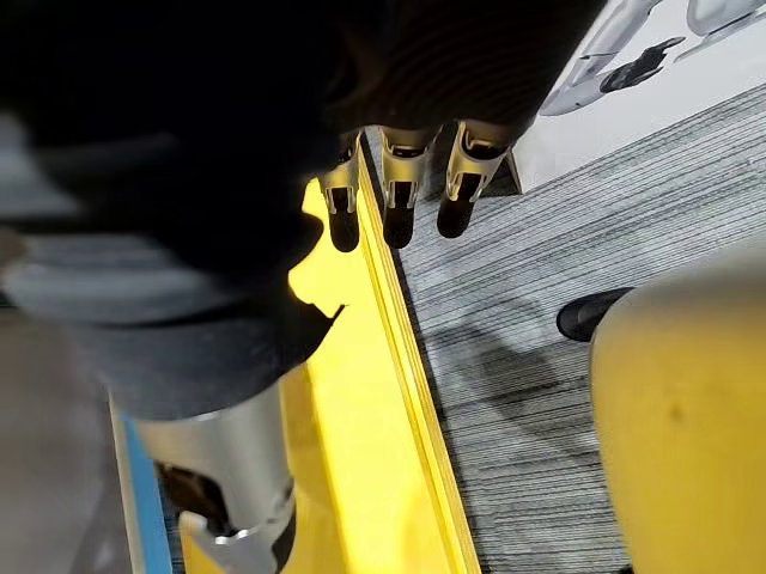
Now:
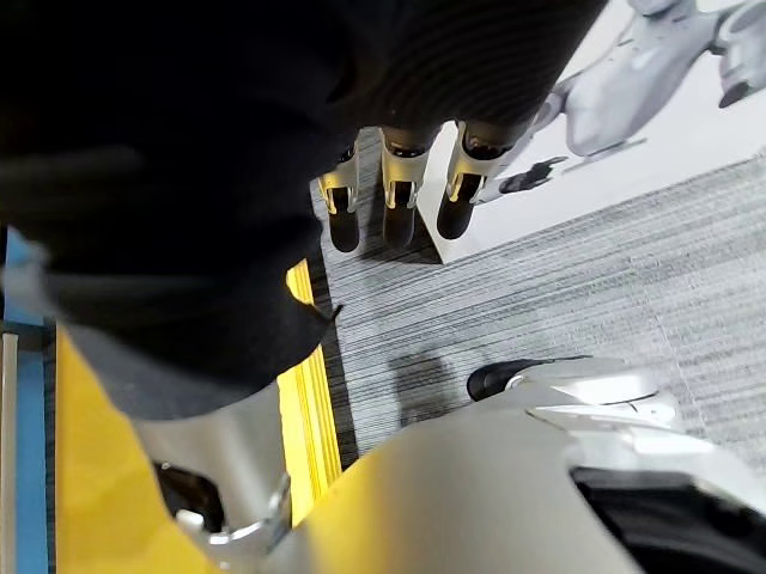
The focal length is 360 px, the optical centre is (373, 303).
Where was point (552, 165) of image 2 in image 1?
[666, 50]
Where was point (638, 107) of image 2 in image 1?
out of view
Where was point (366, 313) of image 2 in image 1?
[437, 258]
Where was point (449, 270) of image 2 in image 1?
[529, 200]
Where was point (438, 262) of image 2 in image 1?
[515, 192]
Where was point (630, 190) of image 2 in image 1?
[746, 79]
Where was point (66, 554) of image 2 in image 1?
hidden
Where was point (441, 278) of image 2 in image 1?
[519, 209]
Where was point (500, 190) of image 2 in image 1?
[601, 88]
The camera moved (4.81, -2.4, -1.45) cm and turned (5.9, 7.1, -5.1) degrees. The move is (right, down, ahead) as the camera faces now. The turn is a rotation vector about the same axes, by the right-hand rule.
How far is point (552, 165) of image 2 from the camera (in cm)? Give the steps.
Match in image 1: (666, 50)
Lens distortion: too large to triangulate
Depth ~ 37.0 cm
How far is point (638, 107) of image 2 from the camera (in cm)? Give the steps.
Match in image 1: out of view, so can't triangulate
Depth ~ 29.9 cm
